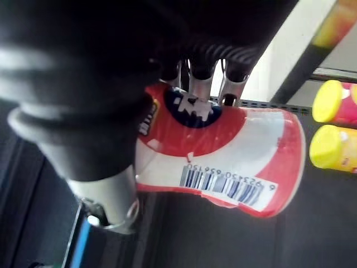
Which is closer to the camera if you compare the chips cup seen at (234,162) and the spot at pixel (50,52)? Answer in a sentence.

Out of the chips cup seen at (234,162) and the spot at pixel (50,52), closest to the camera is the spot at pixel (50,52).

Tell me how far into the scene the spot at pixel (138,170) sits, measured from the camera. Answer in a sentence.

Measured from the camera, the spot at pixel (138,170) is 9.1 centimeters away.

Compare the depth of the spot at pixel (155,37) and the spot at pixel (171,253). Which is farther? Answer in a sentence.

Between the spot at pixel (155,37) and the spot at pixel (171,253), the more distant from the lens is the spot at pixel (171,253).

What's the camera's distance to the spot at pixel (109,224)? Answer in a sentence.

The camera's distance to the spot at pixel (109,224) comes out to 7.9 centimeters.

